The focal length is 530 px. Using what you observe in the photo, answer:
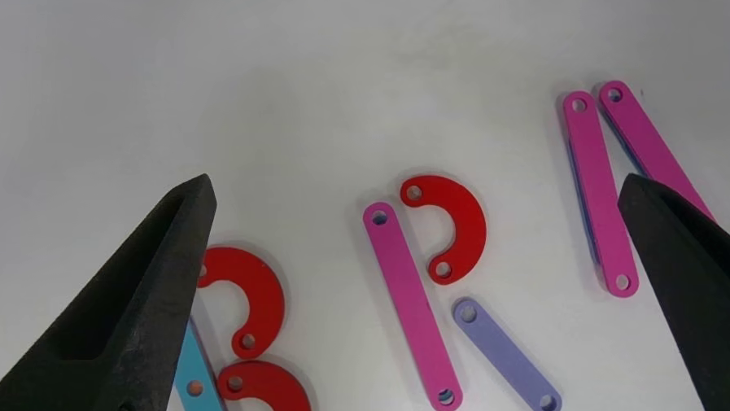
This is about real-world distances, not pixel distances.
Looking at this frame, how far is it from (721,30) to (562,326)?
0.745 feet

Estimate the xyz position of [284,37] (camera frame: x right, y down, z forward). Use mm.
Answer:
(-52, -108, 343)

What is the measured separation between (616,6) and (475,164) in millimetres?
147

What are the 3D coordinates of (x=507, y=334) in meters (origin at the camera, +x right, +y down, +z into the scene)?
(0.088, 0.079, 0.318)

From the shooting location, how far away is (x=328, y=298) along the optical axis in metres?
0.32

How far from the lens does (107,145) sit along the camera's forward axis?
333mm

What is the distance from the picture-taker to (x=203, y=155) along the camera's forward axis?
0.33 metres

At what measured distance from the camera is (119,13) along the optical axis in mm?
345

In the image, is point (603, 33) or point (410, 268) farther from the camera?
point (603, 33)

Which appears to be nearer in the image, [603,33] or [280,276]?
[280,276]

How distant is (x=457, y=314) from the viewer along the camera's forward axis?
31.7 cm

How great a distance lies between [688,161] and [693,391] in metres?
0.14

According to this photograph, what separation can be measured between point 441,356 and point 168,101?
0.23 metres

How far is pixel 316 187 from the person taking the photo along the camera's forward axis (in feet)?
1.08

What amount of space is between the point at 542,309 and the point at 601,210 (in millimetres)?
71

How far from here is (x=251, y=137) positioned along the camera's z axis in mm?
334

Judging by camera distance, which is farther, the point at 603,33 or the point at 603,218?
the point at 603,33

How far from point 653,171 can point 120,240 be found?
334 mm

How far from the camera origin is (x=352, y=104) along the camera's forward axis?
33.7 centimetres

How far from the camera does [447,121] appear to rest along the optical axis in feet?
1.10

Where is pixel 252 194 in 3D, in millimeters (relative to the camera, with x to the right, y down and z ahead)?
(-69, -6, 329)
